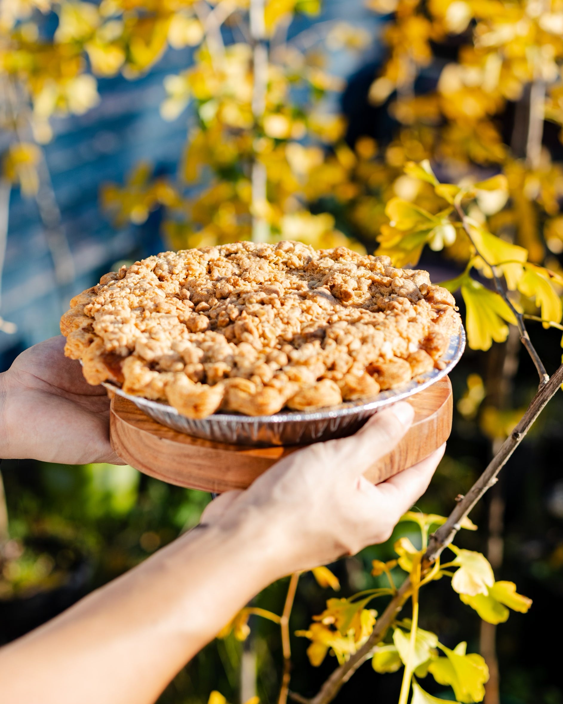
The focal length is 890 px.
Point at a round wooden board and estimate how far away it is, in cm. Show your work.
Location: (254, 461)
Edge pixels: (119, 455), (448, 433)
Apparent span = √((448 − 119)² + (455 − 433)²) = 330 px
True span ≈ 20.0 cm
Distance from the camera = focal length × true span ÷ apparent span = 890 × 20.0 ÷ 330 = 53.9 cm
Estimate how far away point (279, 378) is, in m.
0.51
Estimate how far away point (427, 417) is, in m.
0.54
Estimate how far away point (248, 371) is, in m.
0.51
